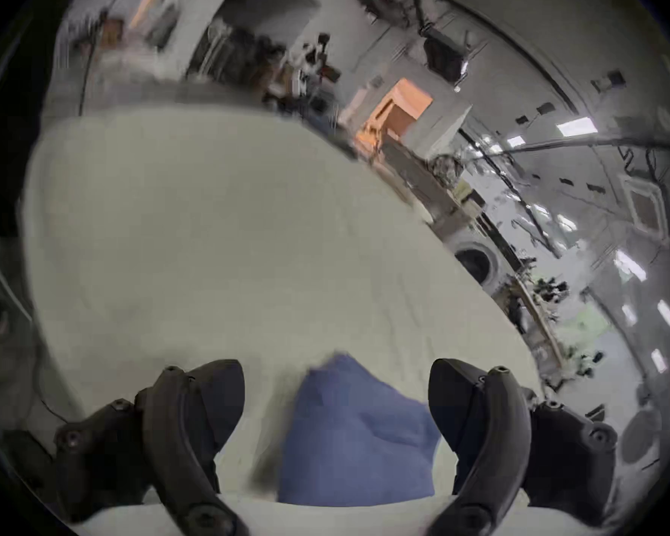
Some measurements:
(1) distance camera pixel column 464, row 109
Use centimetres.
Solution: 413.5
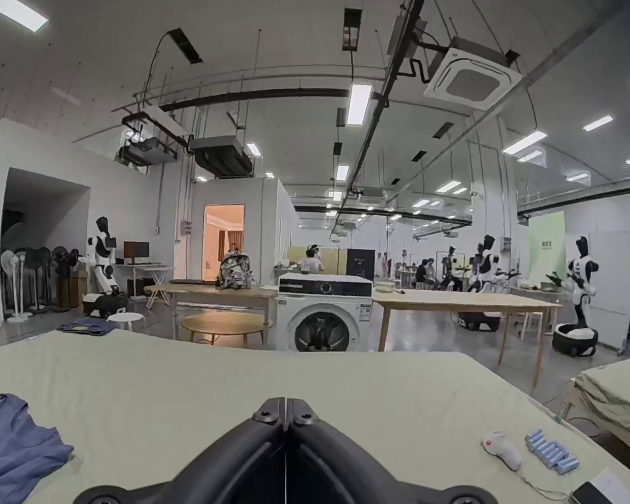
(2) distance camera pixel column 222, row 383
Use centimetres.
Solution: 70.7
